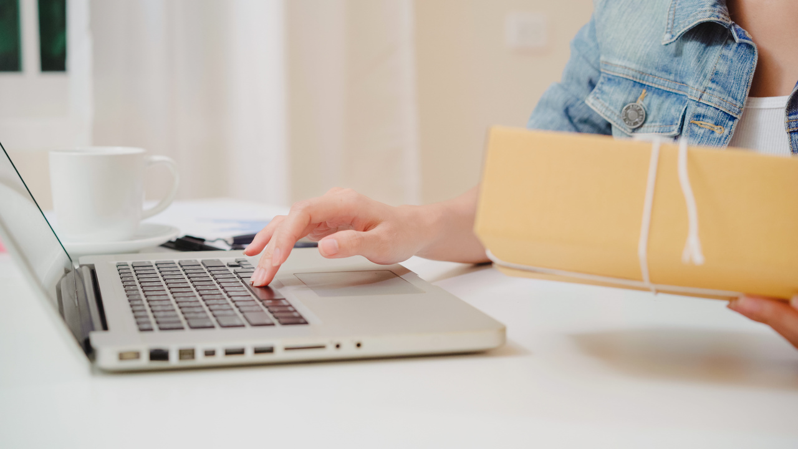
Input: depth check: the white saucer seen at <125, 246> vs the laptop keyboard seen at <201, 295>, which is farther
Tell me briefly.
Output: The more distant is the white saucer.
Input: depth check: the spot at <69, 224> vs the spot at <319, 349>, which is farther
Tell me briefly.
Output: The more distant is the spot at <69, 224>.
Input: depth check: the white ceramic mug seen at <104, 191> vs the spot at <555, 171>, which is farther
Tell me briefly.
Output: The more distant is the white ceramic mug seen at <104, 191>.
Input: Depth reading at the spot at <90, 182> (centimetres)? Tell me briefly.
Output: The spot at <90, 182> sits about 86.3 cm away.
Input: distance the laptop keyboard seen at <201, 295> and the white ceramic mug seen at <104, 191>
Answer in centimetres. Tell me briefly.
Output: Around 24.2 cm, point to point.
